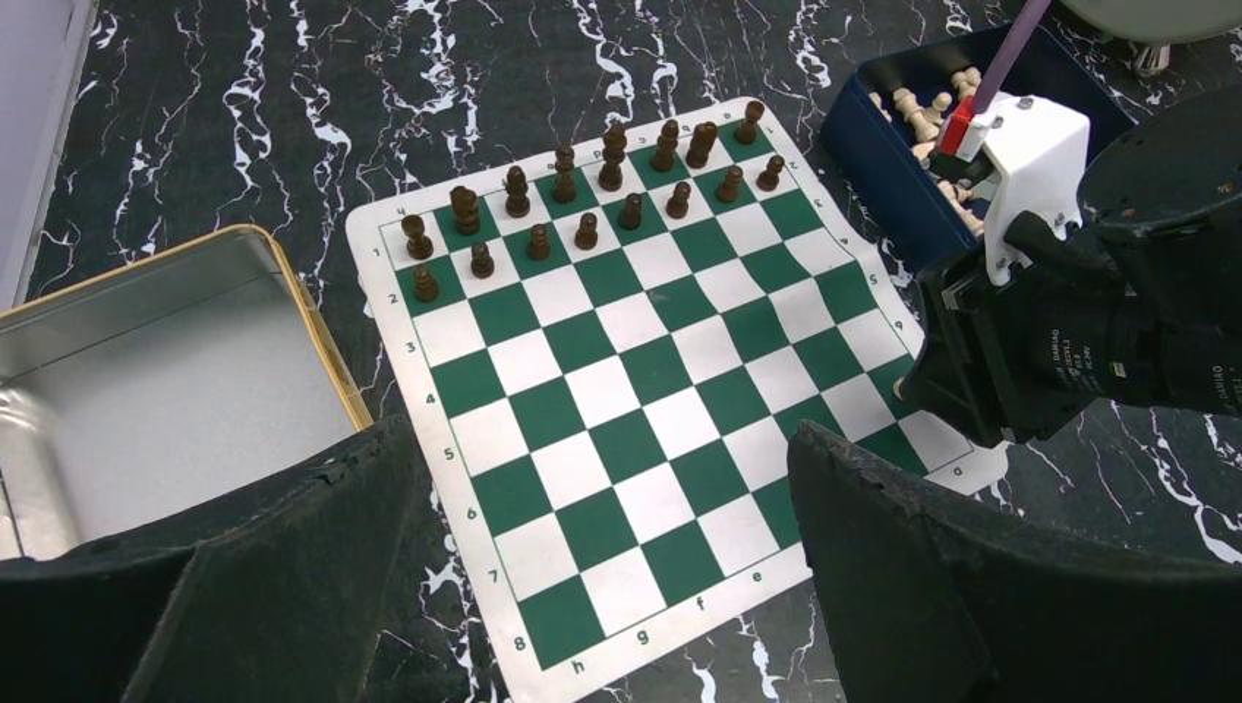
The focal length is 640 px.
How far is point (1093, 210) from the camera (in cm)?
20.4
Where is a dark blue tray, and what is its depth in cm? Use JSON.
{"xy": [869, 142], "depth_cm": 44.9}
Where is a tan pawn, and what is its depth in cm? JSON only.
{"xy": [907, 106], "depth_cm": 50.0}
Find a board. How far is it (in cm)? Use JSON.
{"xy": [618, 369], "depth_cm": 39.9}
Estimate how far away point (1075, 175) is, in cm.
26.5
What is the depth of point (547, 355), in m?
0.40
